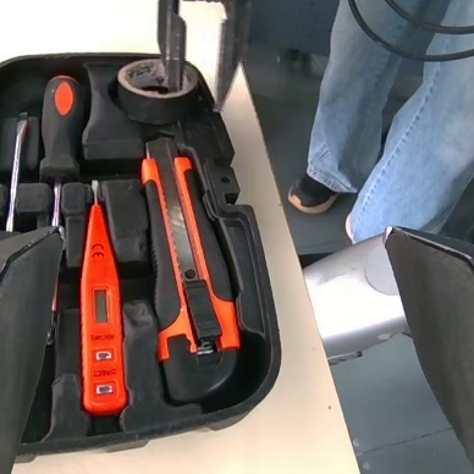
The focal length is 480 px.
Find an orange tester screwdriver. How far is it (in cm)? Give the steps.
Position in the image: (104, 385)
Endpoints: (81, 299), (120, 297)
Size in pixels = √((120 − 81)² + (299 − 297)²) = 39 px
Real size ≈ 1.7 cm
Distance from the camera = focal length × real size / size in pixels = 480 × 1.7 / 39 = 20.9 cm
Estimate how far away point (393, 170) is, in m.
0.863
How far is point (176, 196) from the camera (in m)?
0.259
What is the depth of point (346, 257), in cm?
44.2
